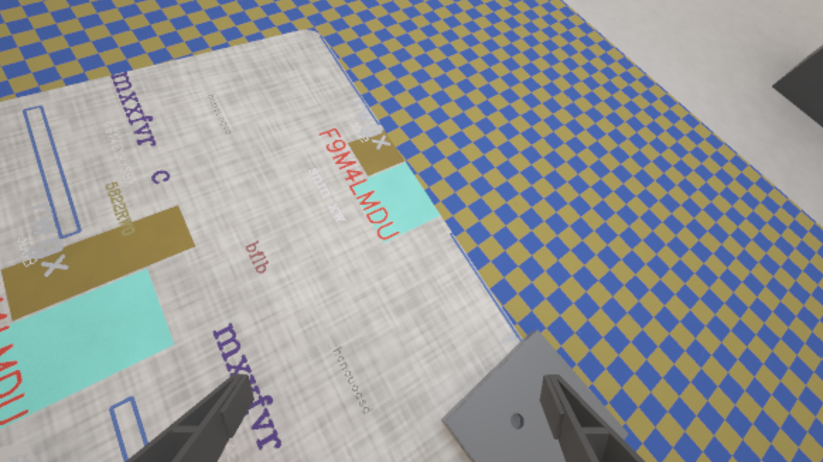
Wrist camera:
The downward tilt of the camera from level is 64°.
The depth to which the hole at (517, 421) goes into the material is 0.005 metres.
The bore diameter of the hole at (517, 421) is 0.008 metres.
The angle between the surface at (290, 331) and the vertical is 90°.
